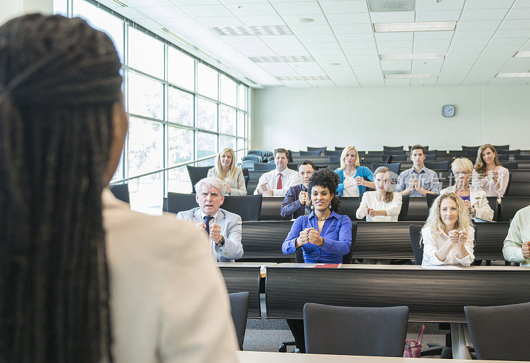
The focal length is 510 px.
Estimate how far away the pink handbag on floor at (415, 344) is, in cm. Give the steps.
Edge pixels: (422, 324), (417, 358)
True span: about 19.0 cm
Apparent span = sqrt((422 - 417)^2 + (358 - 324)^2) = 34 px
Depth = focal length * true span / apparent span = 510 * 19.0 / 34 = 285.0 cm
